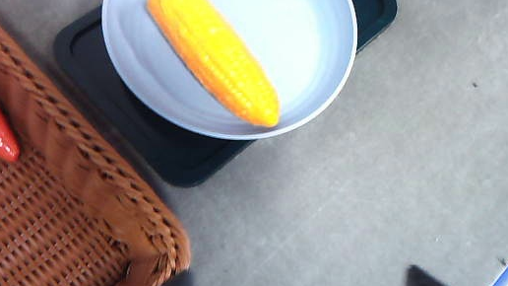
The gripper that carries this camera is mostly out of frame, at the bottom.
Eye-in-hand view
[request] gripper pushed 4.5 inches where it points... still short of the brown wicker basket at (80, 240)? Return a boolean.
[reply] True
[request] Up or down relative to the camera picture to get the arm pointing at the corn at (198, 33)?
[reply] Up.
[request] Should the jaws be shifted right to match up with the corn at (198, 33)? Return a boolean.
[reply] False
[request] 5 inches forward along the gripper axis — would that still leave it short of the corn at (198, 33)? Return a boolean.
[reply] True
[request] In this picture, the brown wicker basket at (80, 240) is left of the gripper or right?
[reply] Left.
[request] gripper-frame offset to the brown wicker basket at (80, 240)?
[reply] 6.2 inches to the left, 3.4 inches down and 7.0 inches forward.
